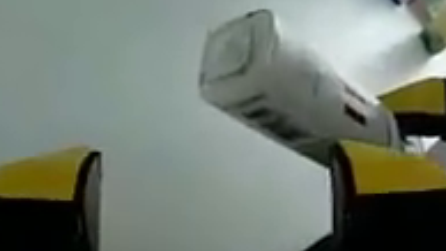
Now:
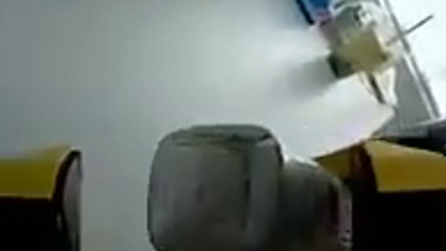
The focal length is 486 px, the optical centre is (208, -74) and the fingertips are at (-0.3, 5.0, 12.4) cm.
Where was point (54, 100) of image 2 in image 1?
[143, 121]
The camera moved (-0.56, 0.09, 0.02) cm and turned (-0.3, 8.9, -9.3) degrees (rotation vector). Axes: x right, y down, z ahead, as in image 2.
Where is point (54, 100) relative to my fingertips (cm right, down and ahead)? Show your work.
Match in image 1: (143, 121)
Lens distortion: too large to triangulate
Depth by eye ≈ 24.2 cm
Right of the camera ≈ -8.3 cm
Down from the camera ≈ 9.4 cm
From the fingertips = (right, down, depth) - fingertips = (-8.3, 9.4, 24.2) - (-0.3, 5.0, 12.4) = (-8.0, 4.4, 11.8) cm
Between the fingers? no
